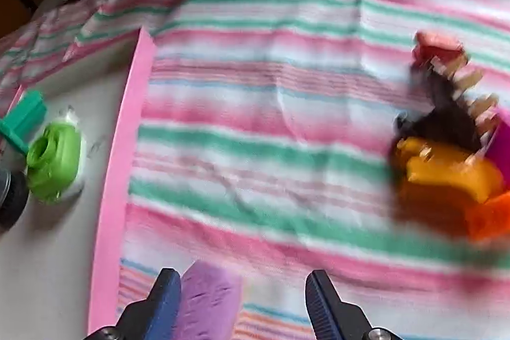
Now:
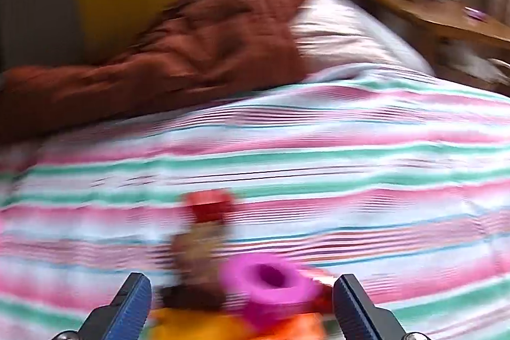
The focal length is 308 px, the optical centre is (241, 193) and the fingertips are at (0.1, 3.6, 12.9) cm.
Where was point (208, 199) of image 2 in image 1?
[441, 43]
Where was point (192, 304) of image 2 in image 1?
[446, 142]
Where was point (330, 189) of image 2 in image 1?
out of view
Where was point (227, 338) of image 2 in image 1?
[488, 182]
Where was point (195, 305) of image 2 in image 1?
[450, 143]
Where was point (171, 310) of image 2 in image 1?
[428, 143]
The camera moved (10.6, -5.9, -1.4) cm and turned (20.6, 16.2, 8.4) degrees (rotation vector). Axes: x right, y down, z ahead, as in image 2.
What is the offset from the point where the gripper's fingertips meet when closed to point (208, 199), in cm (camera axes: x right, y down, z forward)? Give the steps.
In image 1: (441, 43)
Lens distortion: too large to triangulate
Estimated depth ≈ 24.8 cm
Right of the camera = (x − centre x) × depth / focal length = (208 − 241) × 24.8 / 308 = -2.7 cm
Down from the camera = (y − centre y) × depth / focal length = (199 − 193) × 24.8 / 308 = 0.5 cm
From the fingertips = (right, down, depth) − fingertips = (-2.7, 0.5, 24.8) − (0.1, 3.6, 12.9) = (-2.8, -3.1, 11.9) cm
Between the fingers? no
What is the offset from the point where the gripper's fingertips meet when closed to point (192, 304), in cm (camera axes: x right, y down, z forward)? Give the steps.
In image 1: (446, 142)
Lens distortion: too large to triangulate
Estimated depth ≈ 19.7 cm
Right of the camera ≈ -3.3 cm
Down from the camera ≈ 7.5 cm
From the fingertips = (right, down, depth) − fingertips = (-3.3, 7.5, 19.7) − (0.1, 3.6, 12.9) = (-3.4, 3.9, 6.8) cm
Between the fingers? no
